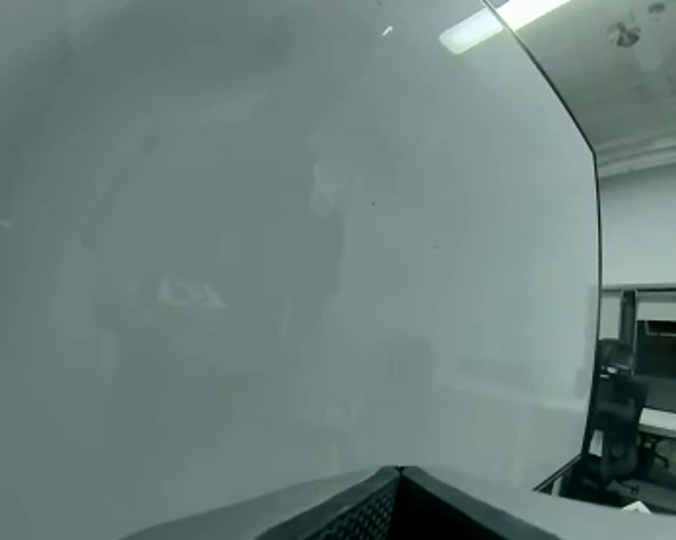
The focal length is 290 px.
Say the depth of the board at (x=175, y=255). Tell me briefly.
161 mm from the camera.
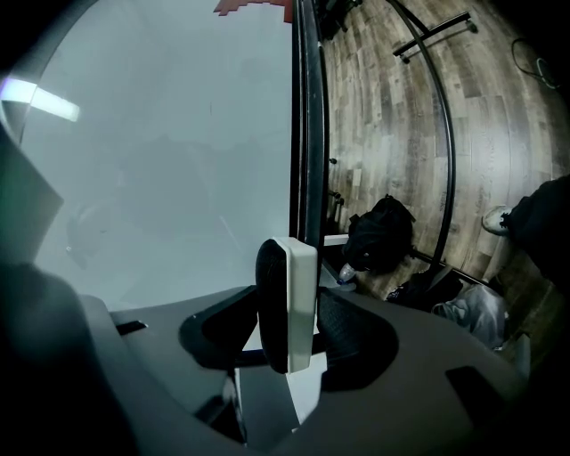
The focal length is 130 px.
Say the depth of the floor at (x=384, y=115). Tell me briefly.
740 mm from the camera.
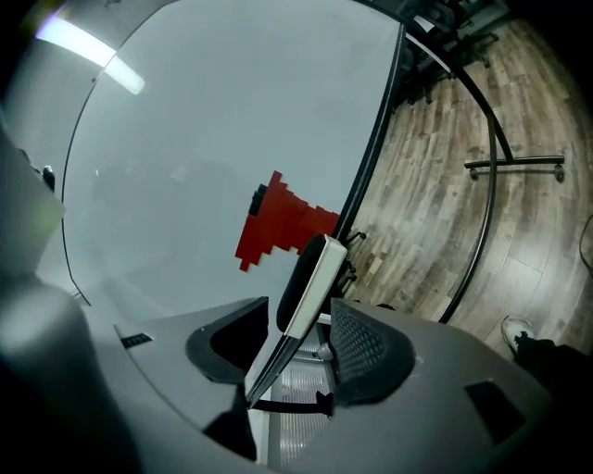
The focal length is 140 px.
Say the depth of pixel (x=233, y=201). Tell me briefly.
150 mm from the camera.
